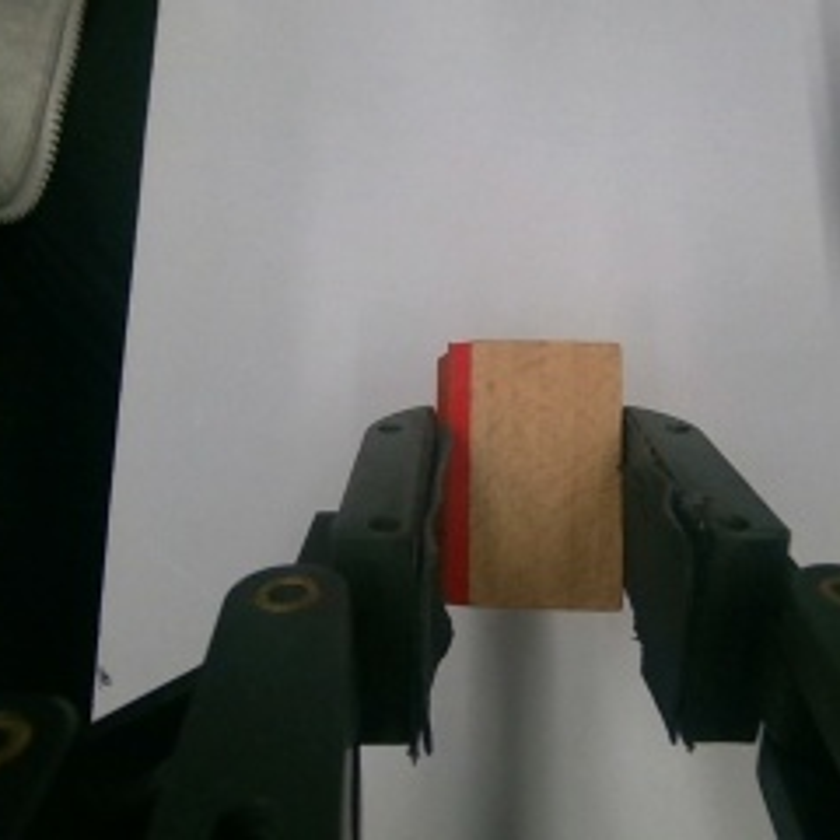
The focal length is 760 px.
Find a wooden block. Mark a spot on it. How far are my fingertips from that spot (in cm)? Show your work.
Where the fingertips would meet: at (524, 464), depth ≈ 11.2 cm
Wooden block: at (530, 474), depth ≈ 8.6 cm
Forward = object depth − fingertip depth = 8.6 − 11.2 = -2.6 cm
Right of the fingertips ≈ -0.1 cm
Down from the fingertips ≈ 0.0 cm
Straight-line distance = √(forward² + right² + down²) = √((-2.6)² + (-0.1)² + 0.0²) = 2.6 cm
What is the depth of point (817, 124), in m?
0.147
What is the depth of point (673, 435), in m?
0.086
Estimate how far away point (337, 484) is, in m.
0.140
